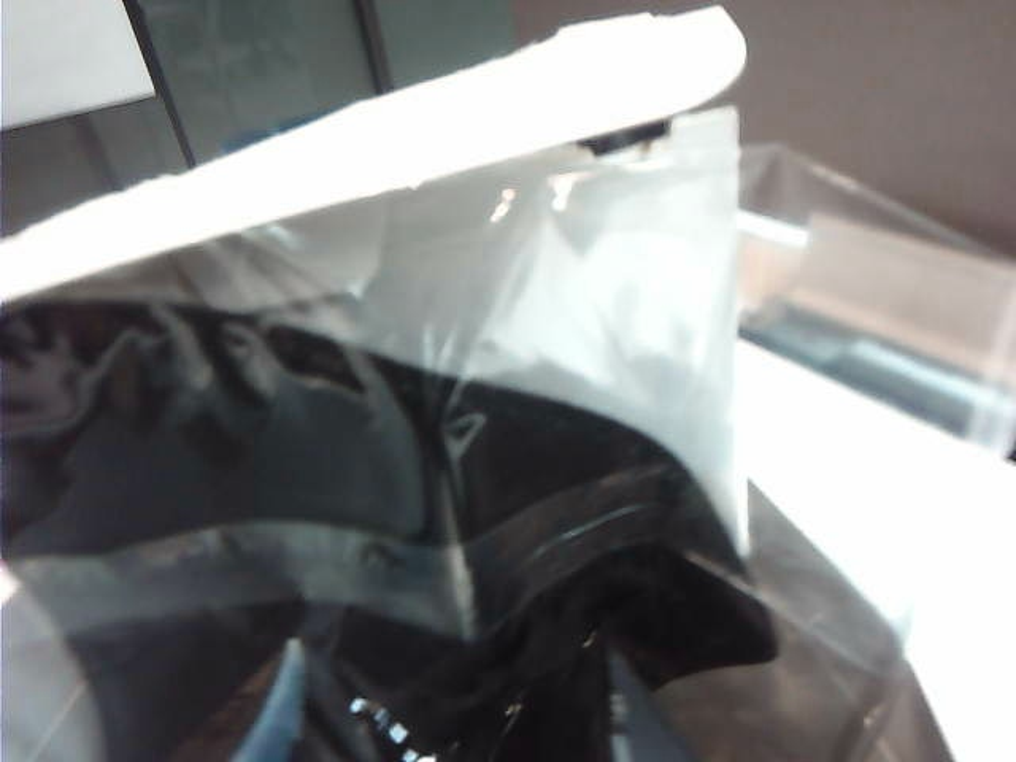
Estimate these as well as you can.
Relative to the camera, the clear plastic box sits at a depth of 512 mm.
